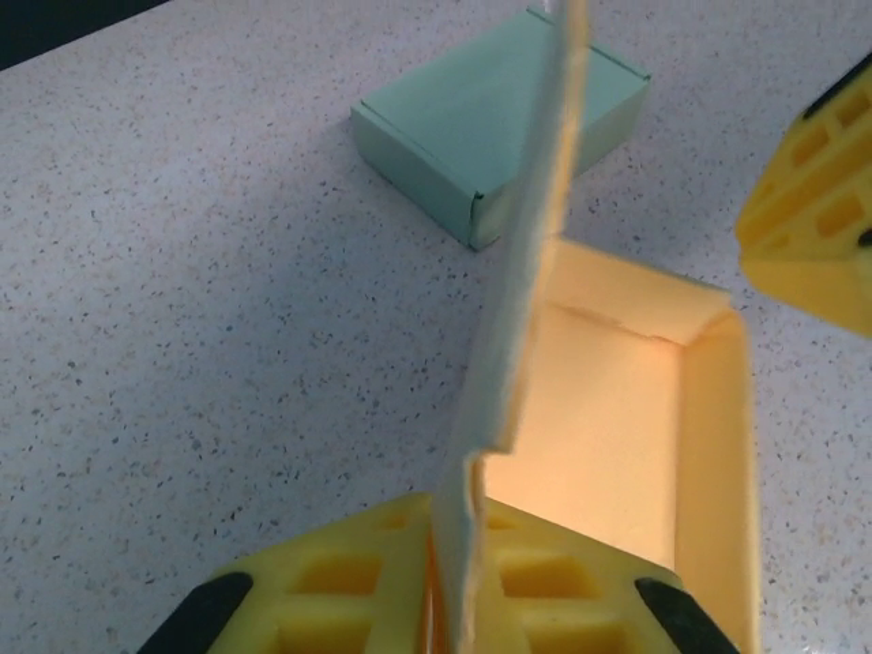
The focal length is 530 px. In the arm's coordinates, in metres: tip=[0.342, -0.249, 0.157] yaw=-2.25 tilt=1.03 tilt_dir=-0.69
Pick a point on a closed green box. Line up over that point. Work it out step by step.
Closed green box: pixel (497, 123)
Going straight down, the gripper lands at: (438, 596)
Offset right in the picture ≈ 0.031 m
Offset up in the picture ≈ 0.234 m
Picture right, in the arm's axes = (cos(yaw), sin(yaw)) = (cos(-2.25), sin(-2.25)) = (-0.628, -0.778)
Picture up, in the arm's axes = (-sin(yaw), cos(yaw)) = (0.778, -0.628)
Move = offset right * picture right + offset up * picture up = 0.031 * (-0.628, -0.778) + 0.234 * (0.778, -0.628) = (0.163, -0.171) m
New position = tip + move = (0.342, -0.249) + (0.163, -0.171) = (0.505, -0.420) m
Length of the move = sqrt(0.163^2 + (-0.171)^2) = 0.236 m
Lined up already (within 0.02 m)? 0.236 >= 0.02, so no
